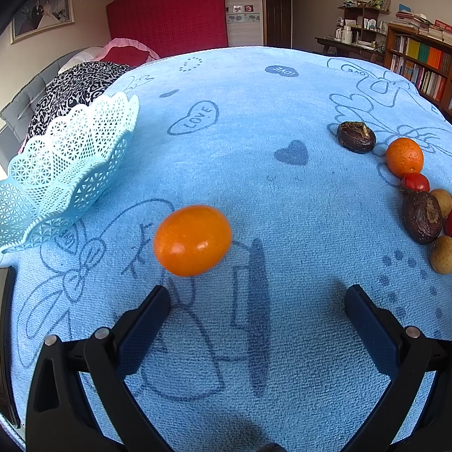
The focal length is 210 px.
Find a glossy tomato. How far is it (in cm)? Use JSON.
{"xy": [193, 239], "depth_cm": 9.8}
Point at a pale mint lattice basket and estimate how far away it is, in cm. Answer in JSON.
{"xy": [85, 140], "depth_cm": 18.7}
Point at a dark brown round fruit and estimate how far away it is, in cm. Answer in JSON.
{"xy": [423, 218], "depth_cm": 11.6}
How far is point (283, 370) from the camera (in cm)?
8.5
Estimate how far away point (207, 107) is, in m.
0.234
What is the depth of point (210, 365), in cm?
8.7
